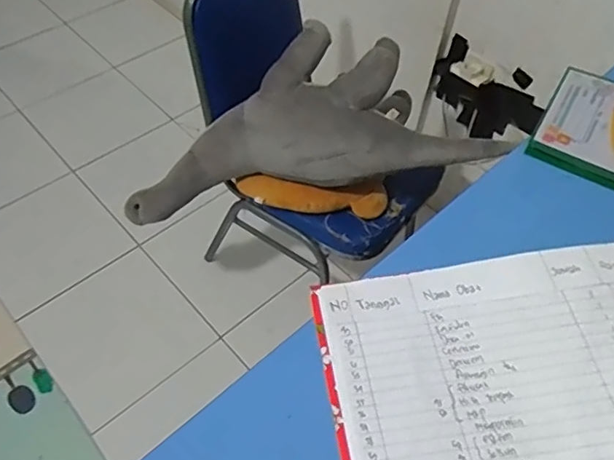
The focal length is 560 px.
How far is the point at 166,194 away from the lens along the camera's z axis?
3.896 ft

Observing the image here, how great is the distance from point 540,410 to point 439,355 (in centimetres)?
5.6

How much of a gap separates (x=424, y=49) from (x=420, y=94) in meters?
0.13

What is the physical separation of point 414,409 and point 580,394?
0.283 feet

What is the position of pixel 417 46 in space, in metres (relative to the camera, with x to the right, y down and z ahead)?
(0.285, -0.474, 1.439)

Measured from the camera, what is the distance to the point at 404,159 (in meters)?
1.06

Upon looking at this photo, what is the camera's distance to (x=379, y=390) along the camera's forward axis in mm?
305

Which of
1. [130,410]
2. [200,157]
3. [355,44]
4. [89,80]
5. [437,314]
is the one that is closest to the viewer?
[437,314]

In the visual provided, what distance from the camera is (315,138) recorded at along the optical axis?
107.6 centimetres

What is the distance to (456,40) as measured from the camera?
1.39 meters

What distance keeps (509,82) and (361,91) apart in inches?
18.29

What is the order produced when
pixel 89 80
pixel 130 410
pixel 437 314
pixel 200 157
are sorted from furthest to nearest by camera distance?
1. pixel 89 80
2. pixel 130 410
3. pixel 200 157
4. pixel 437 314

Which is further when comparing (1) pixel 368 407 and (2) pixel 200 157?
(2) pixel 200 157

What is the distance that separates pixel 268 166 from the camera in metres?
1.14

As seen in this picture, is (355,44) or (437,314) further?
(355,44)

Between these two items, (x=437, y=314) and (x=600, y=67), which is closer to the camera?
(x=437, y=314)

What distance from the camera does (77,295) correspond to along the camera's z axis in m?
1.67

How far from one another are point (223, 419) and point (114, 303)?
47.60 inches

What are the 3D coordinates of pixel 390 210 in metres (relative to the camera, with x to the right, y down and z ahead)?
(0.176, -0.041, 1.189)

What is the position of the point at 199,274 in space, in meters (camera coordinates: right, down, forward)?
(-0.344, 0.140, 1.785)

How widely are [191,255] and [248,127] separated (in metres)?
0.74

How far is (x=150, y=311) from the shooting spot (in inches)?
70.39

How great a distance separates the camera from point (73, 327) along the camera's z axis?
1.69m
